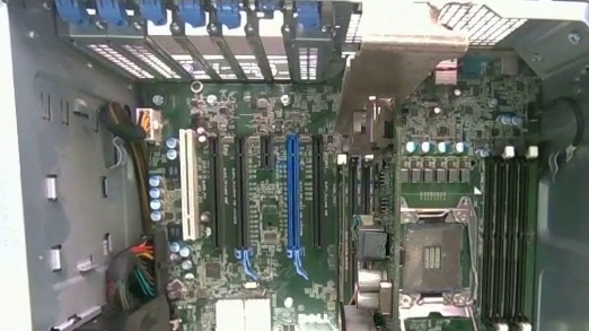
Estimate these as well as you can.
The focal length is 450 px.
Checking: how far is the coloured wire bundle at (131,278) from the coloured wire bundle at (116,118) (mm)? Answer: 109 millimeters
